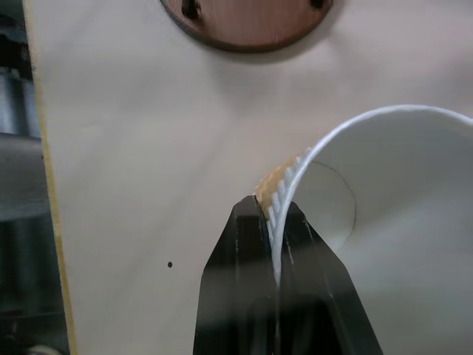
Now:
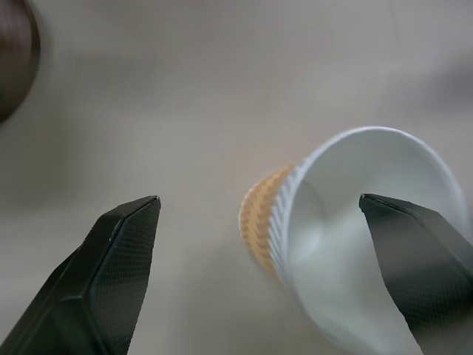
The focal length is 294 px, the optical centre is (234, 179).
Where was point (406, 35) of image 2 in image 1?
out of view
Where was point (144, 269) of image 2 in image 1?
on the gripper
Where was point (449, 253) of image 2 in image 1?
on the gripper
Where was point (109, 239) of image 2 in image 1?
on the gripper
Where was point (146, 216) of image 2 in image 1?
on the gripper
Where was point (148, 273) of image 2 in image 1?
on the gripper
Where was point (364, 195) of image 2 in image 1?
on the gripper
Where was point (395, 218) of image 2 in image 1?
on the gripper
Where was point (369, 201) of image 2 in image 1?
on the gripper
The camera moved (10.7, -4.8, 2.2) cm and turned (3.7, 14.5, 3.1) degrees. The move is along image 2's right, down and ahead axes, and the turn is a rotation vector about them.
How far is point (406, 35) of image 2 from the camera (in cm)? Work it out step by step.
Same point in image 1: out of view, so can't triangulate
Depth ≈ 22.4 cm
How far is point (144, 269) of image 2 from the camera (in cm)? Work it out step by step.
Same point in image 1: it moves with the camera, so can't triangulate
Depth ≈ 8.6 cm
